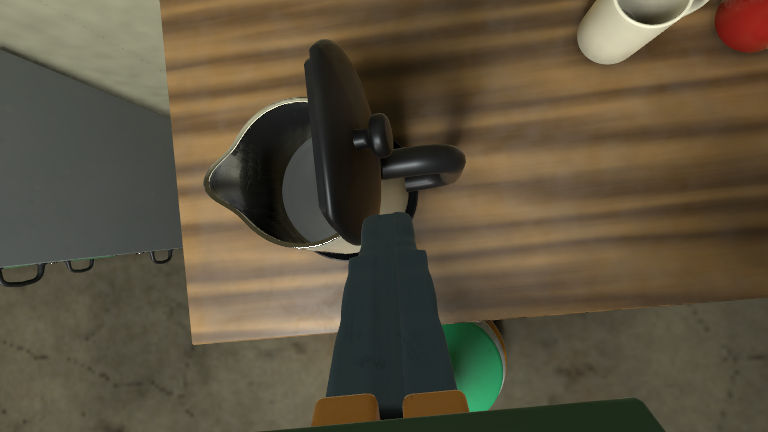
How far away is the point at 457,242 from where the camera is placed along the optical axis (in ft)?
1.581

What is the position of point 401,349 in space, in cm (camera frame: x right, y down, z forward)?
(0.4, 3.2, 8.7)

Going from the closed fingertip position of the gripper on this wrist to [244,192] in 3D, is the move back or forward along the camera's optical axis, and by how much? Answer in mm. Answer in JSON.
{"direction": "forward", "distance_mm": 159}

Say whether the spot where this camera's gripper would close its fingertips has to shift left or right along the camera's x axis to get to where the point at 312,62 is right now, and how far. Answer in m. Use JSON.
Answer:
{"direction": "left", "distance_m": 0.037}

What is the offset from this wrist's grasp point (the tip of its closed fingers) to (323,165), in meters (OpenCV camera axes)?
(-0.031, -0.031, 0.008)

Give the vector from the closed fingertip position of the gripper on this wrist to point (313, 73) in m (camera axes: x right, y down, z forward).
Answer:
(-0.036, -0.076, 0.009)

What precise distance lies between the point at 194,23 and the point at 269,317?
0.433 metres

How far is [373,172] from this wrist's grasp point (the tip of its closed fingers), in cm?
7.1

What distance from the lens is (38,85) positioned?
827 millimetres

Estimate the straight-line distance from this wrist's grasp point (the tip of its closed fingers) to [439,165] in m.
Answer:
0.132

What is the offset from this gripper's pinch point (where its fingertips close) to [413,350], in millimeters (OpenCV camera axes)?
(5, 25, -83)

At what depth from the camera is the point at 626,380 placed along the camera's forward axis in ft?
4.290

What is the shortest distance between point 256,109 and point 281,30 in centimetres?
11.6

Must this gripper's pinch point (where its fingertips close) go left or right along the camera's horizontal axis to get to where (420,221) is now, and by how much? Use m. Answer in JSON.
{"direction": "right", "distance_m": 0.047}

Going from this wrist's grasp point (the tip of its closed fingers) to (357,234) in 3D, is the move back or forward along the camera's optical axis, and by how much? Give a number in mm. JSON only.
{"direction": "forward", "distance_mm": 32}

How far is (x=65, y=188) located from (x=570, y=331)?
1.580 metres

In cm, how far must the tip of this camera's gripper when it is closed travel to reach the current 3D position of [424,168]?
12.7

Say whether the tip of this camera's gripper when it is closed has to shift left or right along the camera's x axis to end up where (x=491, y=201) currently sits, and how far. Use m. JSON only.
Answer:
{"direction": "right", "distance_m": 0.138}

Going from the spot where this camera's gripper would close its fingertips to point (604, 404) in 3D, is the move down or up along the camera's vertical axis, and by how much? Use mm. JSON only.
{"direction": "down", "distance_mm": 23}

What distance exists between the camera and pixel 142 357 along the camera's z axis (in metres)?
1.501
